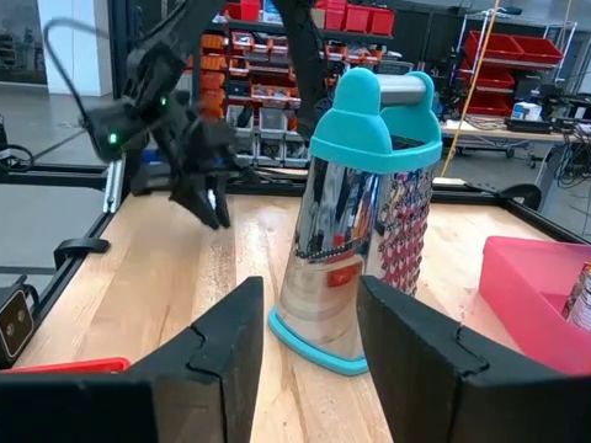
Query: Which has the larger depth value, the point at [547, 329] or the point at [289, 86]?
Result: It would be the point at [289, 86].
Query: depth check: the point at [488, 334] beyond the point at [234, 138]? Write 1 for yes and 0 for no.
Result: 0
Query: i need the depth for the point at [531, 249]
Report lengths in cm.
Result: Its depth is about 49.6 cm.
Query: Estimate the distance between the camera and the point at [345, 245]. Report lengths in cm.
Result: Depth: 33.2 cm.
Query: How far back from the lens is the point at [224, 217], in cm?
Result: 55.8 cm, roughly.
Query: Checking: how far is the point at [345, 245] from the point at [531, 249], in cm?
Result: Just about 29.2 cm.
